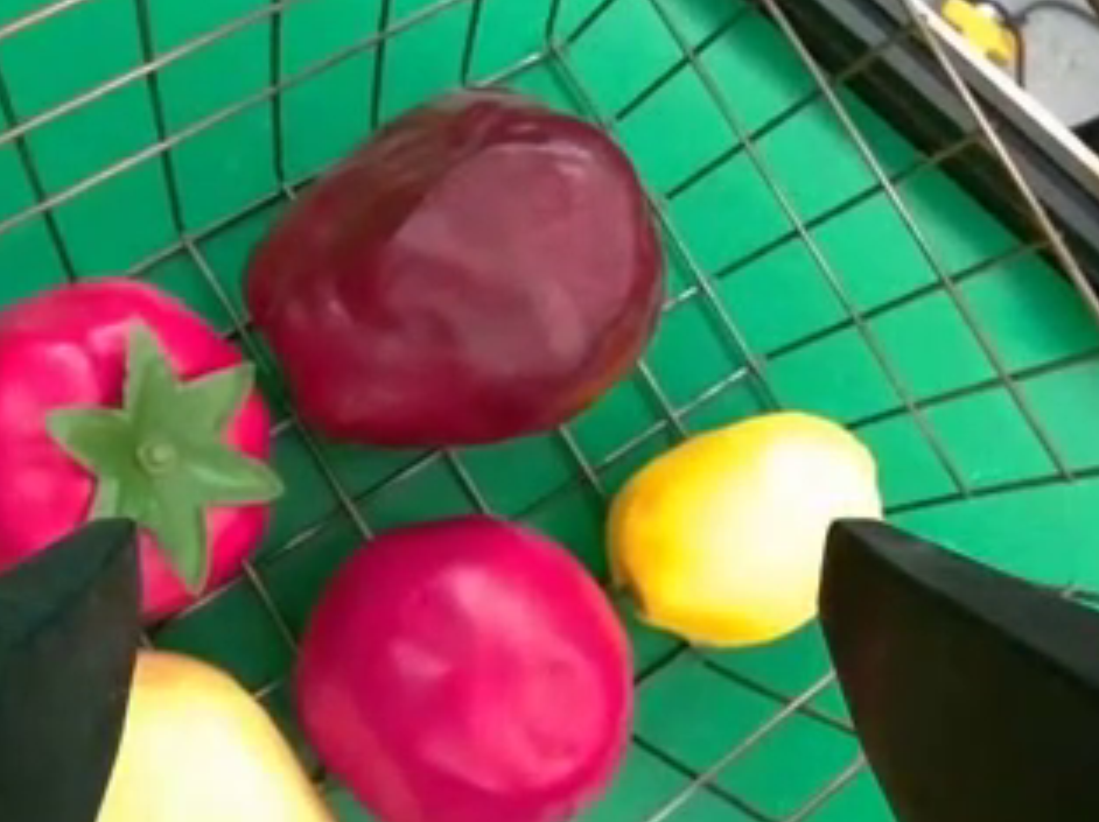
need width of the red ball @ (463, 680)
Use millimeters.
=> Roughly 65 mm.
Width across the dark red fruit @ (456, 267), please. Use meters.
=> It measures about 0.081 m.
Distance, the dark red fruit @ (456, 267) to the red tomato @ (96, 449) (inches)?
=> Somewhere around 3.0 in.
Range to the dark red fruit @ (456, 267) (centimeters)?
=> It's 22.1 cm away.
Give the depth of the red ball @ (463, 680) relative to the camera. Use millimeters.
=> Somewhere near 219 mm.
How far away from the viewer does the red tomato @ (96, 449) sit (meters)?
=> About 0.202 m from the camera.
